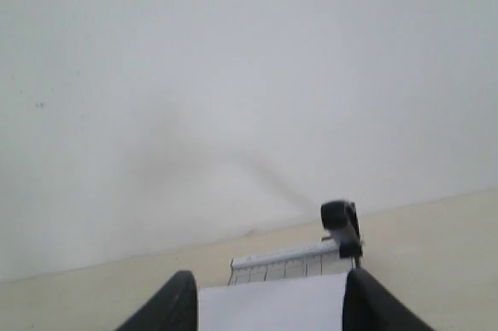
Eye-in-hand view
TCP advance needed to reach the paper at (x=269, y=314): 31.8 centimeters.
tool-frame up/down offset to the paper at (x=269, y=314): Down by 24.8 centimeters.
